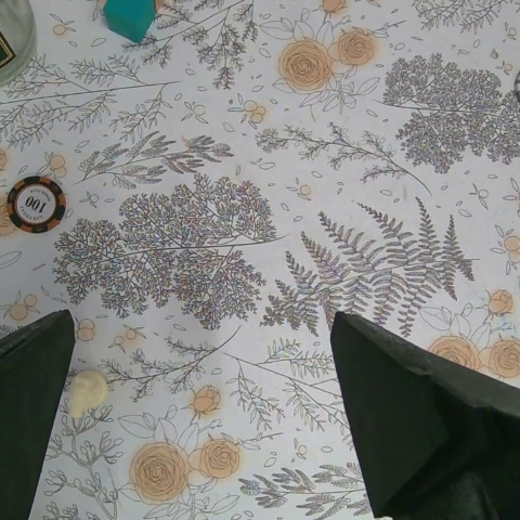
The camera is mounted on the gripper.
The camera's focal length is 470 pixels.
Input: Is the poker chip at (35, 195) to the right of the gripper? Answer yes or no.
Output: no
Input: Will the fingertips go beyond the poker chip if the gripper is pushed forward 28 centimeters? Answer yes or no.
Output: yes
